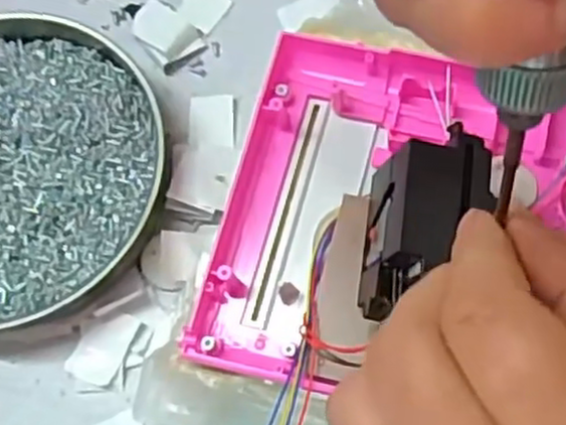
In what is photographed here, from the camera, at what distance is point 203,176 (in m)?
0.328

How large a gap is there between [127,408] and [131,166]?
3.84 inches

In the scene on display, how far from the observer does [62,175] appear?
326 mm

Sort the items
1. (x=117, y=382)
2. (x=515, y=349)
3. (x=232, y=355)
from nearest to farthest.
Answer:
(x=515, y=349) < (x=232, y=355) < (x=117, y=382)

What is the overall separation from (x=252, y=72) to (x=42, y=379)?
0.524ft

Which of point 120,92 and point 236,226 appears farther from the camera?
point 120,92

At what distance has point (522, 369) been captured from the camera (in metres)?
0.144

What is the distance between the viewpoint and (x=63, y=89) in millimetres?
331

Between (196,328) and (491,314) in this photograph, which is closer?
(491,314)

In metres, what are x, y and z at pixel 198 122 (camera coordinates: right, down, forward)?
(-0.036, -0.039, 0.343)

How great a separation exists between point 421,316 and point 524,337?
0.080 ft

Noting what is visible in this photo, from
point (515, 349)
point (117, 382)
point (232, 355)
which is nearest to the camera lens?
point (515, 349)

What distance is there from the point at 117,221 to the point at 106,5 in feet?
0.377

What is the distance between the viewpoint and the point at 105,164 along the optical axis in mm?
323

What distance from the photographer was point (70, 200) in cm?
32.5

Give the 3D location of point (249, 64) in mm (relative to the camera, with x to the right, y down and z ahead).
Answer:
(-14, -67, 354)

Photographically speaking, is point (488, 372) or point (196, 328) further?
point (196, 328)

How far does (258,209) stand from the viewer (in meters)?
0.293

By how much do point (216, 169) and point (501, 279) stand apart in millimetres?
189

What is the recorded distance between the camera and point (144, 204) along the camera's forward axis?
31.8 cm

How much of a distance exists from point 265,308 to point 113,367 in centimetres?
7.4

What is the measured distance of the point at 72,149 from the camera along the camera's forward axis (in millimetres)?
327

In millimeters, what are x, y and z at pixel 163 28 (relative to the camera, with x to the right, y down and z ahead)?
(-53, -83, 359)
